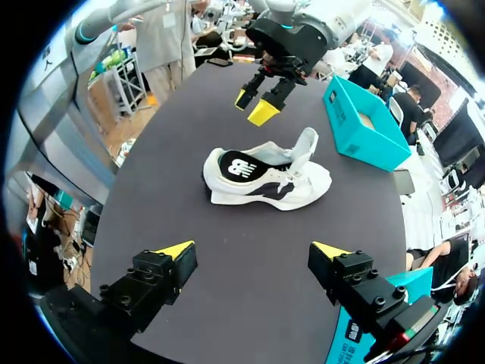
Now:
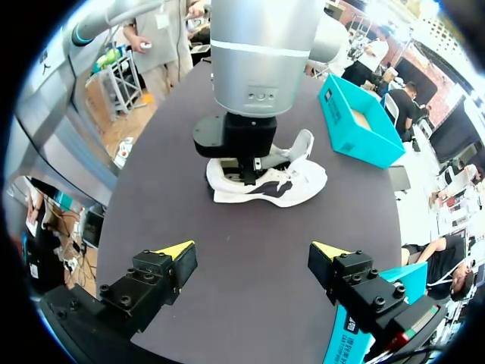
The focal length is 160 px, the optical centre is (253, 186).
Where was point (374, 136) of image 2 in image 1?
[380, 138]
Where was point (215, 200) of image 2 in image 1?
[212, 201]
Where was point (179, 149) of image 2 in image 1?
[179, 149]
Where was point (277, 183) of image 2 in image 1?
[278, 184]
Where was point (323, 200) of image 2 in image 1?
[326, 203]
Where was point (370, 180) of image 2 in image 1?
[375, 183]
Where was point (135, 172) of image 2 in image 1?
[134, 171]
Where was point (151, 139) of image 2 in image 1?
[152, 138]
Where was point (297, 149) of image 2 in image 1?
[300, 148]
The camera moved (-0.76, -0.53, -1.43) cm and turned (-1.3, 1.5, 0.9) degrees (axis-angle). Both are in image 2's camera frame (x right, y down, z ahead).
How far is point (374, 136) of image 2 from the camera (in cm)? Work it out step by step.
Same point in image 1: (380, 138)
Lens distortion: too large to triangulate
Depth ≈ 38.1 cm
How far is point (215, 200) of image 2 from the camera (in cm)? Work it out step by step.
Same point in image 1: (212, 201)
Lens distortion: small
Corrected for the turn = (212, 201) rotated by (1.3, -1.5, -0.9) degrees = (208, 198)
Shift in x = 208 - 215 = -7 px, too small to triangulate
Depth ≈ 35.1 cm
